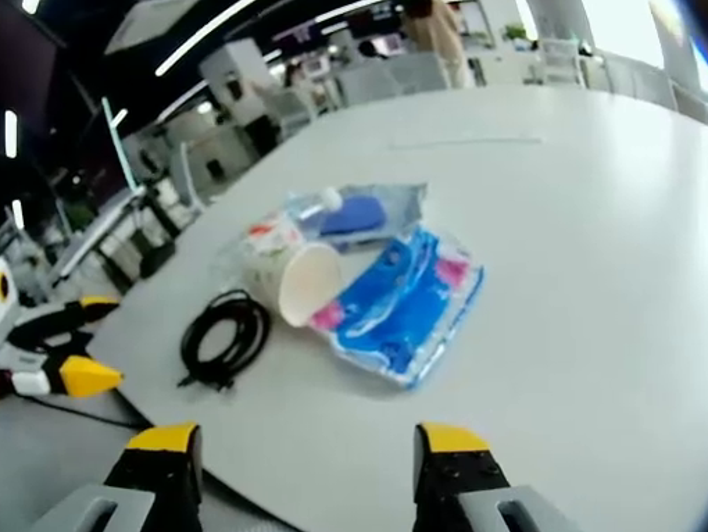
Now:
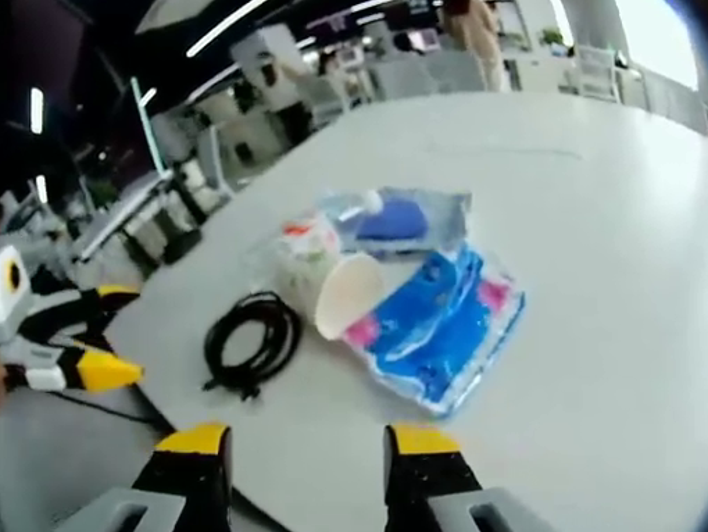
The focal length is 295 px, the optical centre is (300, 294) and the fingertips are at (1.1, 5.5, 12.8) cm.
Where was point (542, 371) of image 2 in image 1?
[506, 337]
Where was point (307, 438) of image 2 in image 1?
[280, 421]
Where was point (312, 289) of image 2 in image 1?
[274, 280]
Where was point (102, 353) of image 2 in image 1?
[83, 359]
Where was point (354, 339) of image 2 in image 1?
[320, 324]
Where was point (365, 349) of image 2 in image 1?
[329, 330]
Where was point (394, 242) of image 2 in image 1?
[355, 234]
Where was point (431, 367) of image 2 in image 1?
[393, 342]
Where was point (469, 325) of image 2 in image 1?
[428, 300]
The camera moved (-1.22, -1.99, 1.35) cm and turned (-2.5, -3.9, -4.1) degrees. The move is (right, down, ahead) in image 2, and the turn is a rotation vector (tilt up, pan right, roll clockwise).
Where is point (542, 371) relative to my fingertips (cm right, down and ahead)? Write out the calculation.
Same point in image 1: (506, 337)
Lens distortion: too large to triangulate
Depth by eye ≈ 15.0 cm
Right of the camera ≈ 17.0 cm
Down from the camera ≈ 5.4 cm
Offset = (right, down, depth) − fingertips = (17.0, 5.4, 15.0) − (1.1, 5.5, 12.8) = (15.9, -0.1, 2.2) cm
Between the fingers? no
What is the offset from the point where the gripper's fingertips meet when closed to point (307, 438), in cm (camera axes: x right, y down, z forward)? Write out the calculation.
Same point in image 1: (280, 421)
Lens distortion: too large to triangulate
Depth by eye ≈ 19.9 cm
Right of the camera ≈ 0.5 cm
Down from the camera ≈ 10.6 cm
Offset = (right, down, depth) − fingertips = (0.5, 10.6, 19.9) − (1.1, 5.5, 12.8) = (-0.6, 5.1, 7.1) cm
Between the fingers? no
